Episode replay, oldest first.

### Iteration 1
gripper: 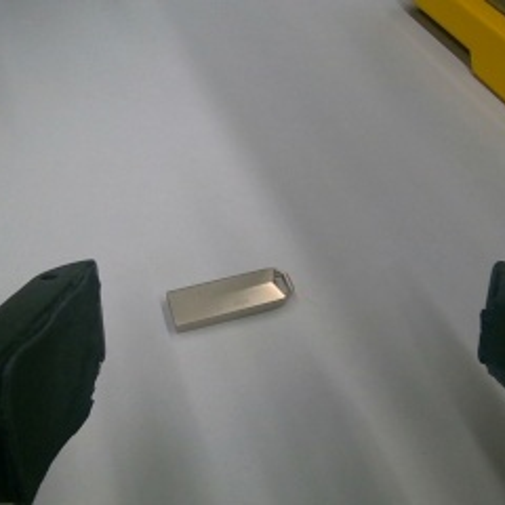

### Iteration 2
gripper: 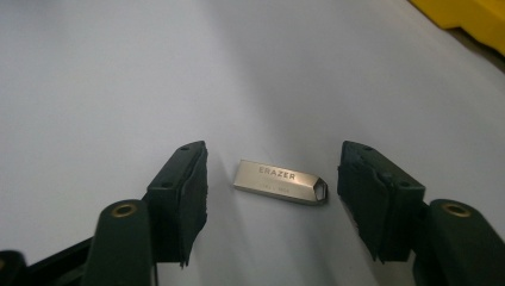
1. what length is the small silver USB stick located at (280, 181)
1.5 inches
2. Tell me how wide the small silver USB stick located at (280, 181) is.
0.5 inches
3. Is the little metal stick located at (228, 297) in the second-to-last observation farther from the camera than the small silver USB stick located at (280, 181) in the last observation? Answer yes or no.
yes
